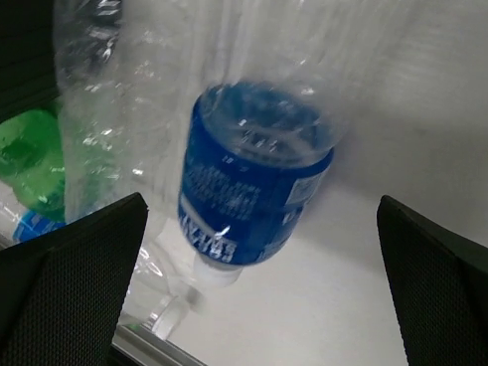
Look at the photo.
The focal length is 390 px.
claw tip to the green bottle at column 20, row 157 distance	21.0 centimeters
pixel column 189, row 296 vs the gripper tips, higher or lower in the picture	Lower
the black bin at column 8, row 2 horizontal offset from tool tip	Left 11.1 centimeters
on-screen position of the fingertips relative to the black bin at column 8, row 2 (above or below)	Below
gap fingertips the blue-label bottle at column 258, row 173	1.2 centimeters
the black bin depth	16.7 centimeters
